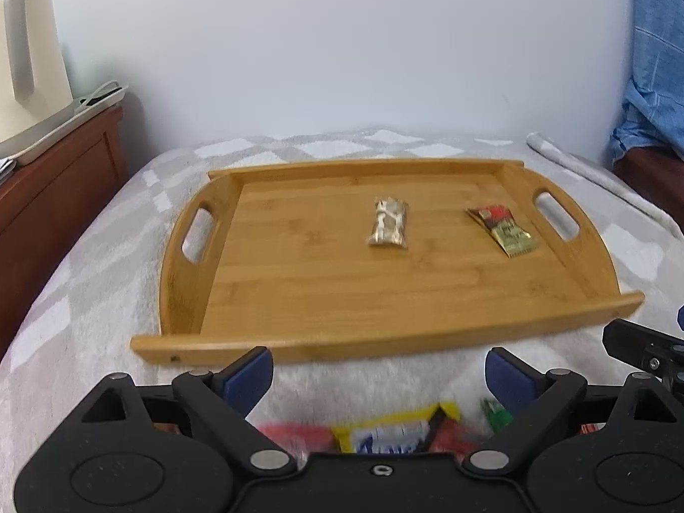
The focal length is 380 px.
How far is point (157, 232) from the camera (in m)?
0.34
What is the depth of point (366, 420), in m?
0.21
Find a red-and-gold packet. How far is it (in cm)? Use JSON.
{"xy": [504, 230], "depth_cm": 33.1}
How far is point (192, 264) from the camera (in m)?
0.27
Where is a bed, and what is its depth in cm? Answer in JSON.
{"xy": [83, 265], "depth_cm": 31.9}
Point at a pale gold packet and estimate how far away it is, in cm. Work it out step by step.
Location: (389, 223)
Endpoints: (374, 221), (405, 223)
Size in the image = sqrt((405 - 374)^2 + (223 - 221)^2) = 31 px
True size ≈ 2.8 cm
Distance from the camera = focal length * true size / size in the image = 380 * 2.8 / 31 = 34.3 cm
